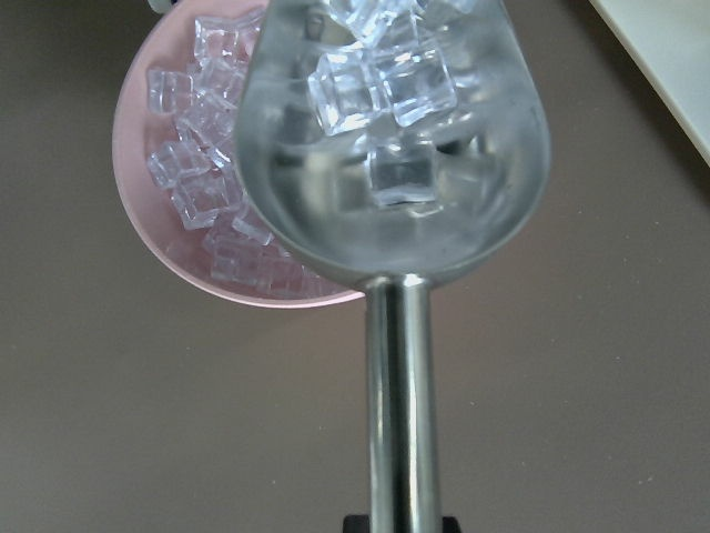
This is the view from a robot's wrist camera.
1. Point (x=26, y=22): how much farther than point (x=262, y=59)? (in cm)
It's 26.2 cm farther away.
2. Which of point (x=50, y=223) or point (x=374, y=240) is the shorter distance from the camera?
Point (x=374, y=240) is closer.
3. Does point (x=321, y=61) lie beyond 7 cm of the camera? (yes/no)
Yes.
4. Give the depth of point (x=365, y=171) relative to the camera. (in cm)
Around 14.9 cm.
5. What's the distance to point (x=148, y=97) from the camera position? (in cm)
That's 26.5 cm.
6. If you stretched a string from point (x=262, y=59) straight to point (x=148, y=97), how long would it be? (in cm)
I get 13.0 cm.
